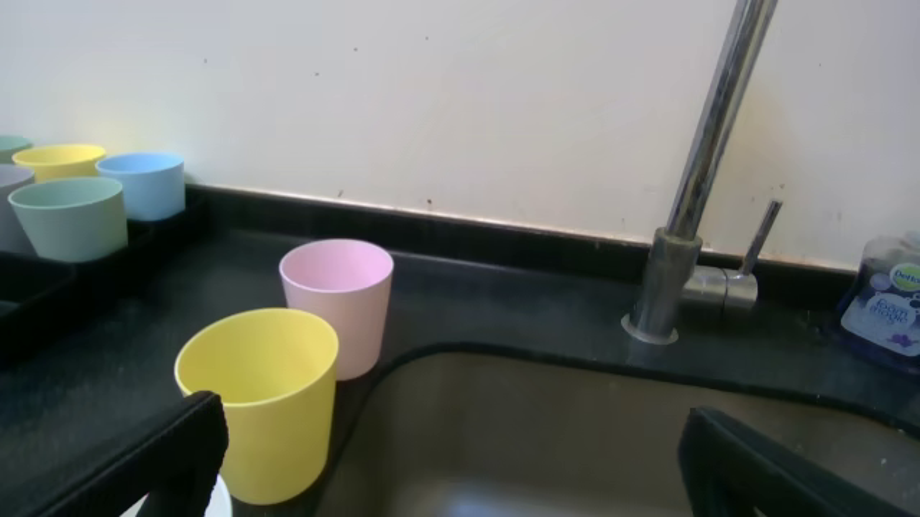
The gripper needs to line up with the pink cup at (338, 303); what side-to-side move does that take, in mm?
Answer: 79 mm left
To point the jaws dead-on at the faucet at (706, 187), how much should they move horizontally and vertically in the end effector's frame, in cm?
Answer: 18.0 cm right, 4.2 cm down
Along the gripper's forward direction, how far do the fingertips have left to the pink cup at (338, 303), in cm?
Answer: about 17.5 cm
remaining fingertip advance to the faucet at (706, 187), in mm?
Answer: about 265 mm
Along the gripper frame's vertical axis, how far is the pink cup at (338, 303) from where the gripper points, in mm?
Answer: 90 mm down
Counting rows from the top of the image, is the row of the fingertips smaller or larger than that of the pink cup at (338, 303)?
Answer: larger
